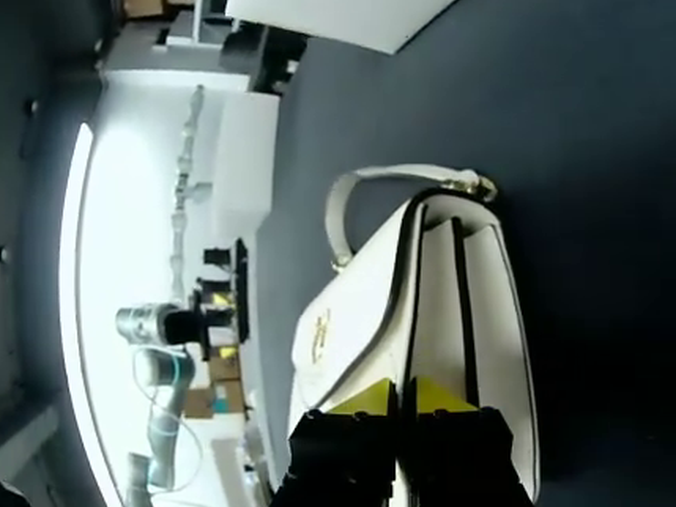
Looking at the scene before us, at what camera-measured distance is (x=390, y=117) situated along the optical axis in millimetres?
250

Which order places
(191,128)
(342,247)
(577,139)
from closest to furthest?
1. (577,139)
2. (342,247)
3. (191,128)

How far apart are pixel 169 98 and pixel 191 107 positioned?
1069 mm

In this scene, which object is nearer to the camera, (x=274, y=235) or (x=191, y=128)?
(x=274, y=235)

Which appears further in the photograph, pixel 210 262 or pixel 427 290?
pixel 210 262

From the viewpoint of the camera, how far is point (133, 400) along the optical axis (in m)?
2.565

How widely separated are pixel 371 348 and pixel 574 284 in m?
0.085

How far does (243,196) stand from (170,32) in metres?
3.326

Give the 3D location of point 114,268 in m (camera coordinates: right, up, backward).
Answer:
(-2.151, -0.140, -2.654)

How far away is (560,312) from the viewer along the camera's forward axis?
0.109 metres

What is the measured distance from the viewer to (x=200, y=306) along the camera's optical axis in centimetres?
64.4

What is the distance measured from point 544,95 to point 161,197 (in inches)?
130.93

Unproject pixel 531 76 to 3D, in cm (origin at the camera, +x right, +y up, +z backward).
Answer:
(8.6, 8.4, -12.0)

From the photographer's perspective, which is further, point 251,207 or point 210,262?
point 210,262

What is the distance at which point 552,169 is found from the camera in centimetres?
11.4

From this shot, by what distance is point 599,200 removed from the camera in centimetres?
9.3

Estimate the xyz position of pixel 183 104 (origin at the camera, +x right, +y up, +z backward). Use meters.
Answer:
(-1.685, 1.518, -2.995)

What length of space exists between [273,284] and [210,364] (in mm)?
2290

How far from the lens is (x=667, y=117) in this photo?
2.46 inches

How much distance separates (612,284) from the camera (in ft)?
0.288

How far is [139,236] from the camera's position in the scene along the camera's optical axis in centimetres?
277.3

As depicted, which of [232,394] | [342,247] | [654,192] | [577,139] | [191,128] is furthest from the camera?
[232,394]

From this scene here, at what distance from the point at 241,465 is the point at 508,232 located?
371.4 centimetres
